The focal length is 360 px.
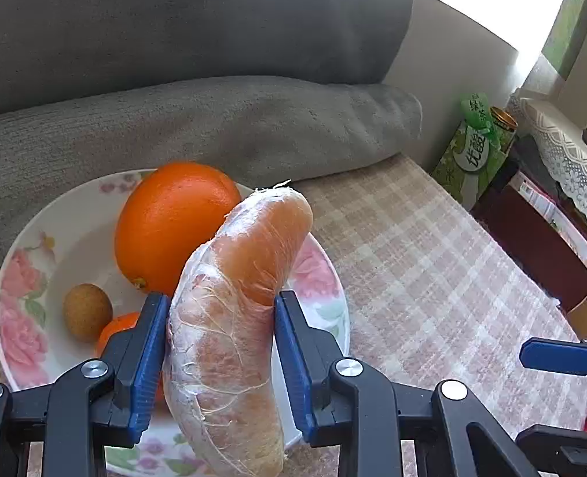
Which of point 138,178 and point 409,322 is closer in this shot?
point 138,178

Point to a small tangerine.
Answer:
(118, 326)

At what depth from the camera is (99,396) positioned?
0.07 m

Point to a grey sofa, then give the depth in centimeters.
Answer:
(55, 57), 14.5 centimeters

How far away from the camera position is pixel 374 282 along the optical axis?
0.26 meters

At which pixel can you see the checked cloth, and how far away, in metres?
[432, 265], 0.290 metres

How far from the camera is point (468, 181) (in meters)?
0.66

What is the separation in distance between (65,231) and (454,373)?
26.5 centimetres

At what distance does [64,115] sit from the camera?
16.0 centimetres

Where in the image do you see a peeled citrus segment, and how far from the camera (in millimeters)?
(235, 340), 99 millimeters

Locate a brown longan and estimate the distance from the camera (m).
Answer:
(87, 311), 0.144 m

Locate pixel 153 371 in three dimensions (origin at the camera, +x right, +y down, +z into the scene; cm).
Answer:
(-3.5, 3.6, 8.4)

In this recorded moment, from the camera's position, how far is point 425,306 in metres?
0.26

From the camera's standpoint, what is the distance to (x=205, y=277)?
0.10m

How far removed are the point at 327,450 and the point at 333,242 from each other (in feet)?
0.49

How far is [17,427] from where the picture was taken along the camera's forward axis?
53 millimetres

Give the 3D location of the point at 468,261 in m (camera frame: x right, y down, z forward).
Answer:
(0.168, 0.025, 0.311)

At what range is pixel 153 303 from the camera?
104mm

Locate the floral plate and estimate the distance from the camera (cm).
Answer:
(21, 288), 13.3 cm

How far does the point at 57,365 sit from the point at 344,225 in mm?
224

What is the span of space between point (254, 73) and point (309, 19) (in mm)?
65

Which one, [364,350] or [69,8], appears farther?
[364,350]

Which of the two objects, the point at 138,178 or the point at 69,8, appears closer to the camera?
the point at 69,8
